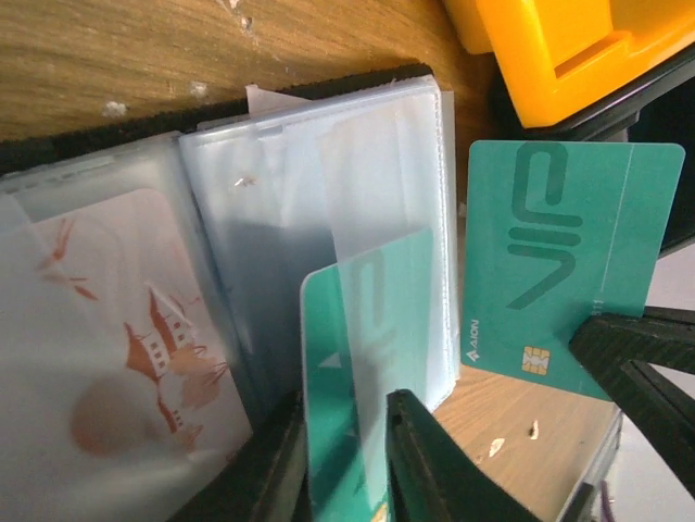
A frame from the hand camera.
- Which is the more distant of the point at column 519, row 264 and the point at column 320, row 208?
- My answer is the point at column 519, row 264.
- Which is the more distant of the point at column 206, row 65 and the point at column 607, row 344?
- My answer is the point at column 607, row 344.
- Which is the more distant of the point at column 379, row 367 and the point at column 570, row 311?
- My answer is the point at column 570, row 311.
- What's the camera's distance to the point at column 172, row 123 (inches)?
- 2.8 in from the camera.
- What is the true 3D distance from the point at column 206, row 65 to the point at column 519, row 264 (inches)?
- Just about 4.2 in.
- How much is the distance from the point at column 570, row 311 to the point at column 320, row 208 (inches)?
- 3.7 in or so.
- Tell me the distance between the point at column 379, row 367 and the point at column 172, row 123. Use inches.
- Roughly 2.6 in in a straight line.
